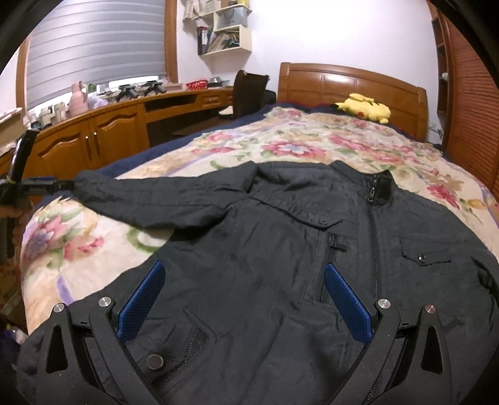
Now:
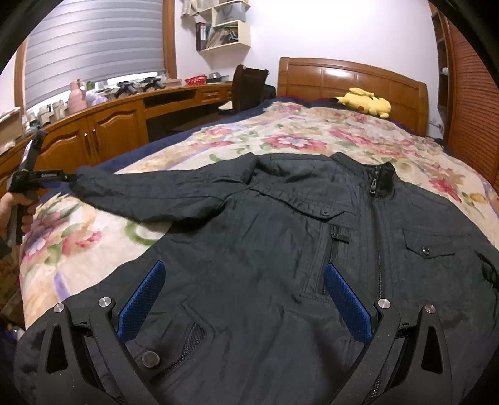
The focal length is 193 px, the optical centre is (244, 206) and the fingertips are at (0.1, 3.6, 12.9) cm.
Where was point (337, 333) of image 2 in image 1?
[333, 338]
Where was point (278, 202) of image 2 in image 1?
[278, 211]
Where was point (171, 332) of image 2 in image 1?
[175, 336]
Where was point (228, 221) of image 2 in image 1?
[229, 229]
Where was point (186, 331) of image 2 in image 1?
[189, 335]
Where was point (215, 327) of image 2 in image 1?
[216, 332]
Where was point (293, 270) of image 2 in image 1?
[291, 278]
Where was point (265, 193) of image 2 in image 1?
[265, 202]
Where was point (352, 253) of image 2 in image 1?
[350, 261]
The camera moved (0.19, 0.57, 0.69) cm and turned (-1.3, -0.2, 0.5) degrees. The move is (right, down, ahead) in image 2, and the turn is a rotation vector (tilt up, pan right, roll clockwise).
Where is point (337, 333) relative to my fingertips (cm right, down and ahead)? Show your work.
Match in image 1: (333, 338)
Lens distortion: too large to triangulate
Depth by eye ≈ 11.5 cm
Right of the camera ≈ 7.4 cm
Down from the camera ≈ 10.1 cm
From the fingertips = (right, down, depth) − fingertips = (7.4, 10.1, 11.5) − (0.1, 3.6, 12.9) = (7.3, 6.5, -1.4) cm
Would the fingertips close on that exact spot? no
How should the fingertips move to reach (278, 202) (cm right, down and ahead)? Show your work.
Match in image 1: (278, 211)
Lens distortion: small
With the camera's turn undone = (278, 211) rotated by (1.3, 0.2, -0.5) degrees = (279, 206)
Disparity in y = 206 − 202 = 4 px, too small to triangulate
Depth by eye ≈ 27.0 cm
Right of the camera = (x − centre x) × depth ÷ focal length = (278 − 244) × 27.0 ÷ 193 = 4.8 cm
Down from the camera = (y − centre y) × depth ÷ focal length = (202 − 206) × 27.0 ÷ 193 = -0.6 cm
From the fingertips = (right, down, depth) − fingertips = (4.8, -0.6, 27.0) − (0.1, 3.6, 12.9) = (4.7, -4.2, 14.1) cm
Would the fingertips close on that exact spot? no
